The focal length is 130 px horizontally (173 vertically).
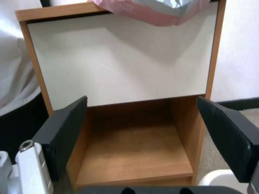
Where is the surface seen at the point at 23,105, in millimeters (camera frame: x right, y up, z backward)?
(-244, -17, -304)

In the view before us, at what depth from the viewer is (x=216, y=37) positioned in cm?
26.0

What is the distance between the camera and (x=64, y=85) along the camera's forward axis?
285 millimetres

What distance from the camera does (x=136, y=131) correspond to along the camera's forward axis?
55.2cm

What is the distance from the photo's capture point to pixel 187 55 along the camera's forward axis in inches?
10.63

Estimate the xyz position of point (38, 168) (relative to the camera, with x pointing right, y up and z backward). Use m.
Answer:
(-0.043, -0.026, -0.062)

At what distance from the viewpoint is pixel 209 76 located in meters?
0.289

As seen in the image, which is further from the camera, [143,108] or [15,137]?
[143,108]

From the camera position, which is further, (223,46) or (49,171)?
(223,46)

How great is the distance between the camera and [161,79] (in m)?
0.287

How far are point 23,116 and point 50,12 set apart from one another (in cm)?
19.7

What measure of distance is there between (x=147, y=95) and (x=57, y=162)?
23.9 cm

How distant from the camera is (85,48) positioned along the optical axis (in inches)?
10.17

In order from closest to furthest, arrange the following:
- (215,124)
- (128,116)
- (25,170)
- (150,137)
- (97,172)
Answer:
(25,170) → (215,124) → (97,172) → (150,137) → (128,116)

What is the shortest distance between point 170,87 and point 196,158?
0.665 feet

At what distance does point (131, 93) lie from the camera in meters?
0.296

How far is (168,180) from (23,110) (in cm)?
41.7
